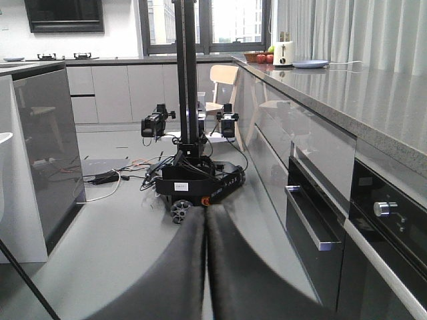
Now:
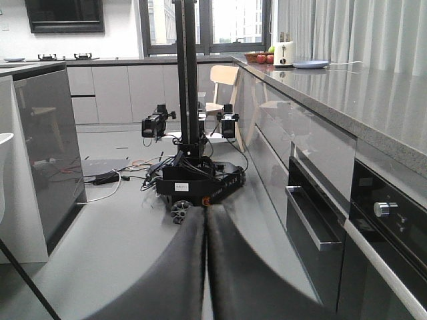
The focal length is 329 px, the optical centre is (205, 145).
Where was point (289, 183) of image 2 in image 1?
[288, 183]
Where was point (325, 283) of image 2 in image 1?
[325, 282]
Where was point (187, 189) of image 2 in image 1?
[186, 189]
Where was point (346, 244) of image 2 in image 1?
[346, 244]
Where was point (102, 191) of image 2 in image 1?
[102, 191]
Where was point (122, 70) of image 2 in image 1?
[122, 69]
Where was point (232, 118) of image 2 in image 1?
[232, 117]
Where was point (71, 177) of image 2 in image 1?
[71, 177]
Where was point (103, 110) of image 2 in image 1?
[102, 109]
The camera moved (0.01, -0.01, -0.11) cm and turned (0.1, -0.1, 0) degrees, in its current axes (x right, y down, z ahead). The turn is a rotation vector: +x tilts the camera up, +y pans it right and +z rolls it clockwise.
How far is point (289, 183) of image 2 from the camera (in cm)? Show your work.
Match in image 1: (288, 183)
Lens distortion: small
Without the rotation = (288, 183) rotated by (-0.1, 0.1, 0) degrees = (289, 184)
Shift in y = 184 - 183 = 1 px, too small to triangulate
Estimated depth ≈ 154.7 cm
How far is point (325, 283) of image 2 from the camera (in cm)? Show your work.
Match in image 1: (325, 282)
Lens distortion: small
Without the rotation = (325, 282) rotated by (-0.1, 0.1, 0) degrees = (326, 283)
Shift in x = 326 - 325 = 1 px, too small to triangulate
Estimated depth ≈ 115.3 cm
